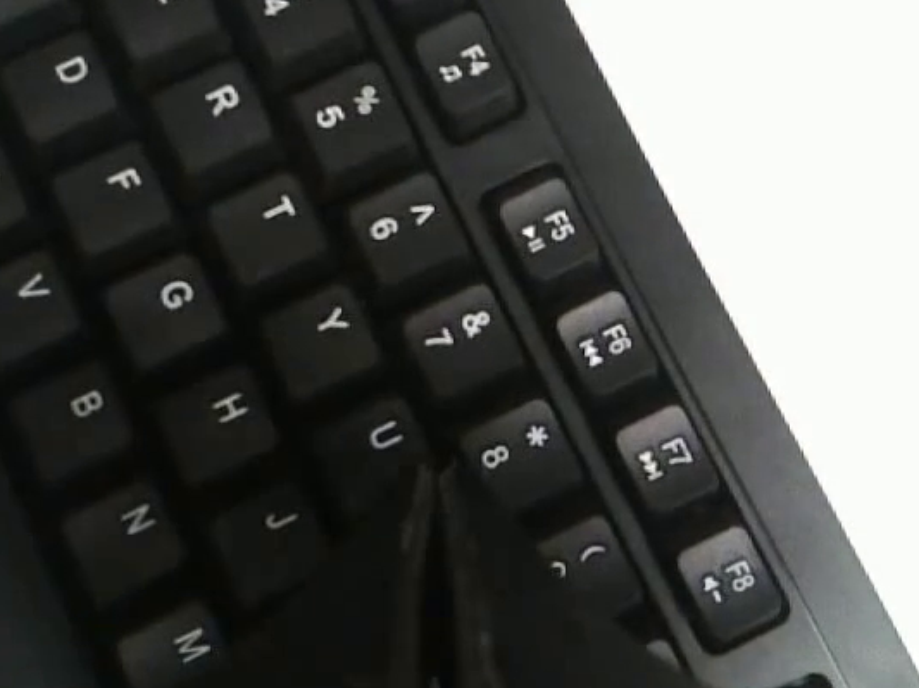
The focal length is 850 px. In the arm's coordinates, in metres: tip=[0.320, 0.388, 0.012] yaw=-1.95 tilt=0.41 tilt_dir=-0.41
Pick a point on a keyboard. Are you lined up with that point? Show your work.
Keyboard: at (250, 238)
Spot straight below the gripper: (434, 568)
Gap right in the picture ~ -0.029 m
Gap up in the picture ~ 0.048 m
Picture right, in the arm's axes = (cos(yaw), sin(yaw)) = (cos(-1.95), sin(-1.95)) = (-0.370, -0.929)
Picture up, in the arm's axes = (-sin(yaw), cos(yaw)) = (0.929, -0.370)
Move = gap right * picture right + gap up * picture up = -0.029 * (-0.370, -0.929) + 0.048 * (0.929, -0.370) = (0.055, 0.009) m
Target = tip + move = (0.320, 0.388) + (0.055, 0.009) = (0.375, 0.397) m
Distance to move = sqrt(0.055**2 + 0.009**2) = 0.056 m
Lined up (within 0.02 m)? 0.056 >= 0.02, so no
